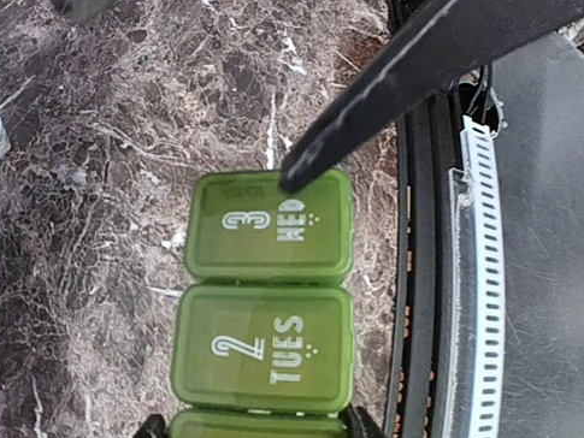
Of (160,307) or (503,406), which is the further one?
(503,406)

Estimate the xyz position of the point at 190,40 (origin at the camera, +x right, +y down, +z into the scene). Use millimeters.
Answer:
(-83, -151, 318)

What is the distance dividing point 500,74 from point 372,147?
10.38 inches

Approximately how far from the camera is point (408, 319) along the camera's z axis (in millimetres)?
314

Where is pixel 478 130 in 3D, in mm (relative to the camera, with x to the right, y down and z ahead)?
(202, -93, 407)

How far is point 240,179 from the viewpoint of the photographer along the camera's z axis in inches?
4.00

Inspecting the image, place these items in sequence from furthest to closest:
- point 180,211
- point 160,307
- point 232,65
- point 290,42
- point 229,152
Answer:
1. point 290,42
2. point 232,65
3. point 229,152
4. point 180,211
5. point 160,307

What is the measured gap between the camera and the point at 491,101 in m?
0.432

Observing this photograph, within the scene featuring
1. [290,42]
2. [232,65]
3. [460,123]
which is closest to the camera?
[232,65]

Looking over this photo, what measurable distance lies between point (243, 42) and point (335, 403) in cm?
32.4

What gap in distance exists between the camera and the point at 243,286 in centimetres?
9.2

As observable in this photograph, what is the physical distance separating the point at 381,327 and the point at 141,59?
27.9cm

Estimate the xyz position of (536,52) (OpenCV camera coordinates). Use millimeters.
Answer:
(388, -253, 535)

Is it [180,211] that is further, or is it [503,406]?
[503,406]

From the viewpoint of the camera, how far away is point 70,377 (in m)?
0.214

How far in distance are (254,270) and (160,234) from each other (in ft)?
0.615

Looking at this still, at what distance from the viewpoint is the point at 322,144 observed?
0.070m

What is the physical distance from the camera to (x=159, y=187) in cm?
27.2

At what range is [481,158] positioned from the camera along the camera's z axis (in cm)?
39.4

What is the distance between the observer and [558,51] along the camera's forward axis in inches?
22.70

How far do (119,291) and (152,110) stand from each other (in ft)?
0.444

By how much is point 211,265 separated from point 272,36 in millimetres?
311
